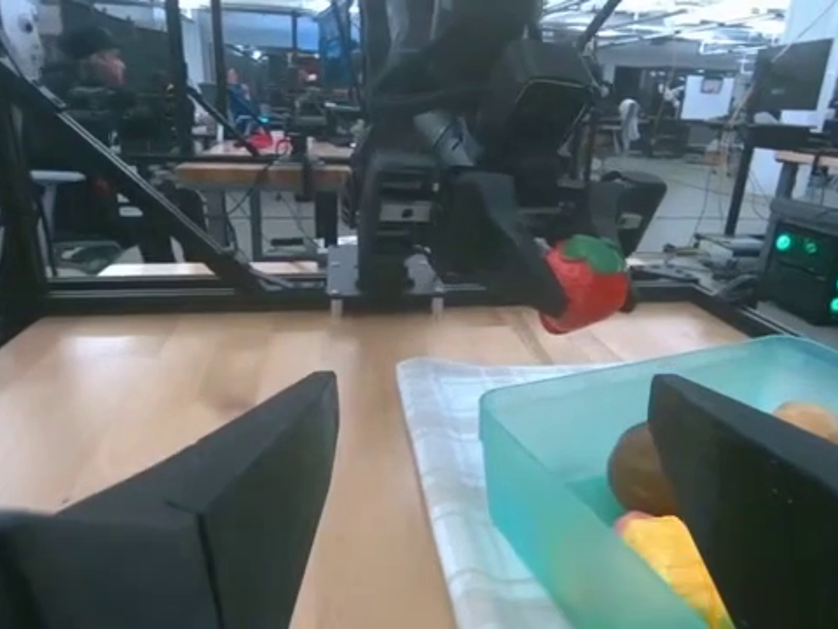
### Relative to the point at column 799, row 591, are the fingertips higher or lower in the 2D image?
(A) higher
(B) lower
(A)

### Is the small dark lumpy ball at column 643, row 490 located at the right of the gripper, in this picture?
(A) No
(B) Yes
(B)

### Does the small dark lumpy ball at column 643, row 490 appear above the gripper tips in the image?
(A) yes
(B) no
(B)

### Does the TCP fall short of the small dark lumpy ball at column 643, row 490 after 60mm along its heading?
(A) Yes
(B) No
(A)

